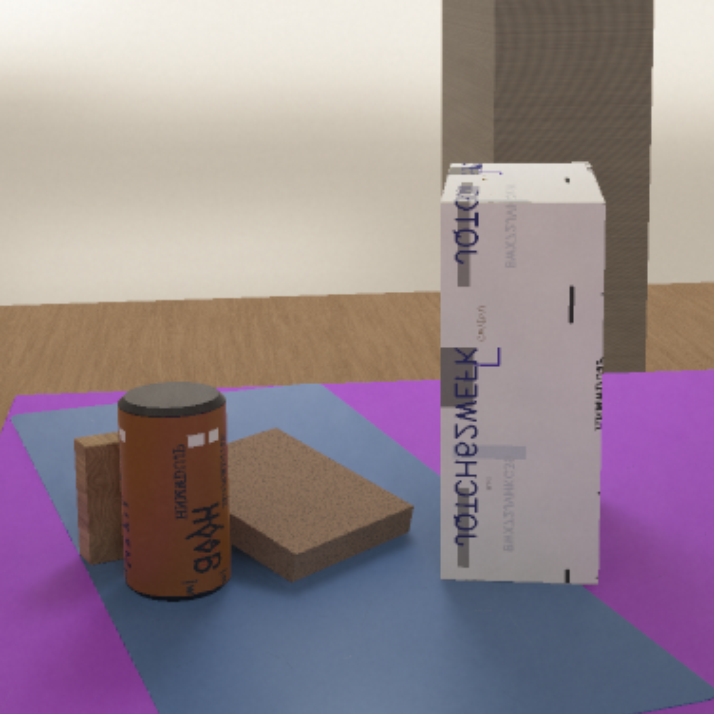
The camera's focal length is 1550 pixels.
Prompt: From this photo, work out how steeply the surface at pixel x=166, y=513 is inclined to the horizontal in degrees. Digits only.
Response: 90

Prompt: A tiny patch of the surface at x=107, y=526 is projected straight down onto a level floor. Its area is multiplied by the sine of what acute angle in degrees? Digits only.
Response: 0

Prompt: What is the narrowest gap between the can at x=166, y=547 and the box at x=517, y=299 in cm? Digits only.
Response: 13

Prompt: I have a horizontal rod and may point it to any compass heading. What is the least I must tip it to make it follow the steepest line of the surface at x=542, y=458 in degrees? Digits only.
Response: 90

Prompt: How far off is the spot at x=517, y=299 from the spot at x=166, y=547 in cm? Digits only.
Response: 26

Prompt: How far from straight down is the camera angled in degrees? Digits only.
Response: 75

